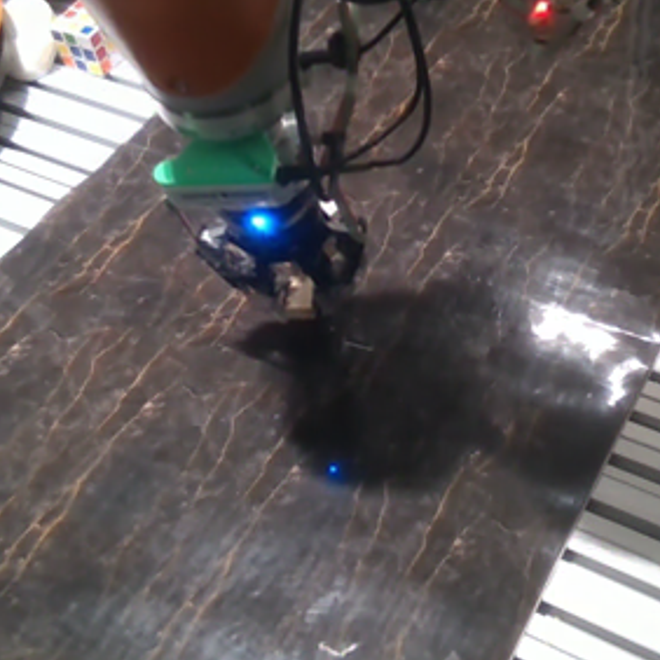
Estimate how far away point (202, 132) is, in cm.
70.3
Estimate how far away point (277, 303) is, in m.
0.912
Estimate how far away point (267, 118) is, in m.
0.716
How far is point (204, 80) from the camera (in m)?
0.658
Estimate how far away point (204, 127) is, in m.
0.698
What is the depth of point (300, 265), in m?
0.861
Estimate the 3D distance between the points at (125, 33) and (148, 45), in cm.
1.4
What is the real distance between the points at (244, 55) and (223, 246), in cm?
24.7
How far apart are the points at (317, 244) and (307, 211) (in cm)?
4.4
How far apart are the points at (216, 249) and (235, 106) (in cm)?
20.6
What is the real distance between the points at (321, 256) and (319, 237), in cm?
4.5
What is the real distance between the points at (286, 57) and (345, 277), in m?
0.232
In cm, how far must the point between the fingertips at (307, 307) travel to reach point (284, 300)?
2.1
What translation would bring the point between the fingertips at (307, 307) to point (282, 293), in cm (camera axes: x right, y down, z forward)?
-2.0, -1.2, -1.4
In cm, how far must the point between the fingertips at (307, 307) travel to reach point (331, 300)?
3.2
